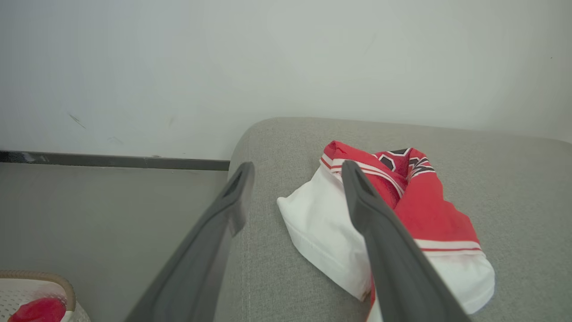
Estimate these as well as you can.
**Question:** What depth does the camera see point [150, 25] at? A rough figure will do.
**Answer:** around 50 cm

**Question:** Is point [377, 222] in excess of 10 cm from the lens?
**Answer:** nope

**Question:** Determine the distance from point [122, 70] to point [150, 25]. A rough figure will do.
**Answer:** around 15 cm

